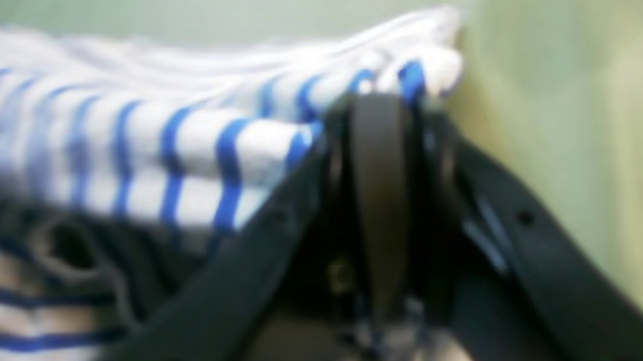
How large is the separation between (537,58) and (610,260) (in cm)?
10.8

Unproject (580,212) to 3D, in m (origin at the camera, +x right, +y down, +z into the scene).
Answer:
(0.106, 0.013, 0.216)

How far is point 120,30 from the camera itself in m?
0.338

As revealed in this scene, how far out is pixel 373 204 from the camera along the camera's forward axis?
0.317ft

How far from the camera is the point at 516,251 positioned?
2.90 inches

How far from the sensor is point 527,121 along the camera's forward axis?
9.62 inches

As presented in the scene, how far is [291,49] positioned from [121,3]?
0.119m

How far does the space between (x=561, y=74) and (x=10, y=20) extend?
319 mm

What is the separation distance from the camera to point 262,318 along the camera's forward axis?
0.226 ft

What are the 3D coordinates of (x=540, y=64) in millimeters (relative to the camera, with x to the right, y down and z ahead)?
(106, -56, 259)

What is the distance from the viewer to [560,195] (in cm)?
22.2

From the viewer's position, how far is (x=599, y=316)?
6.1cm

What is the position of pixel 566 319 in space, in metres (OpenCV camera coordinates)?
(0.028, 0.016, 0.062)

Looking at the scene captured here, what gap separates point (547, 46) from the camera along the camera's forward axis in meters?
0.265

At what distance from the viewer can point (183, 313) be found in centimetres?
7.0
